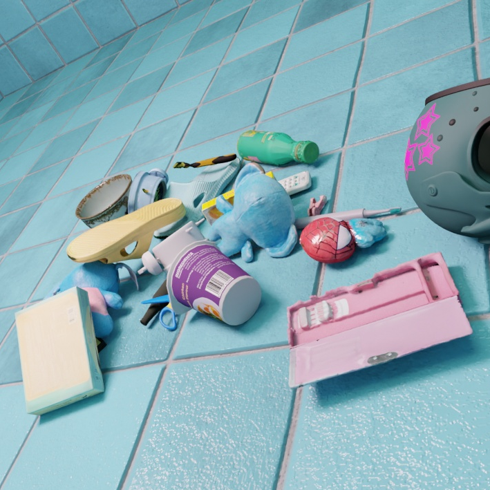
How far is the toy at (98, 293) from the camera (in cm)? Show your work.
Edges: (136, 276), (93, 324)
Real size ~ 12.8 cm
Size in pixels = sqrt((136 - 93)**2 + (324 - 276)**2) = 64 px
Focal length ~ 630 px
Depth = focal length * real size / size in pixels = 630 * 12.8 / 64 = 126.0 cm
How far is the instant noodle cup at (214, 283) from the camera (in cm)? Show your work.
Edges: (166, 286), (260, 286)
Real size ~ 15.3 cm
Size in pixels = 260 - 166 = 94 px
Depth = focal length * real size / size in pixels = 630 * 15.3 / 94 = 102.5 cm
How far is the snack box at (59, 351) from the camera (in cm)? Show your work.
Edges: (48, 298), (66, 405)
Real size ~ 19.3 cm
Size in pixels = sqrt((66 - 48)**2 + (405 - 298)**2) = 109 px
Depth = focal length * real size / size in pixels = 630 * 19.3 / 109 = 111.6 cm
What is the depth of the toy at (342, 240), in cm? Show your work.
Edges: (300, 233), (385, 236)
Real size ~ 13.4 cm
Size in pixels = sqrt((385 - 300)**2 + (236 - 233)**2) = 85 px
Depth = focal length * real size / size in pixels = 630 * 13.4 / 85 = 99.3 cm
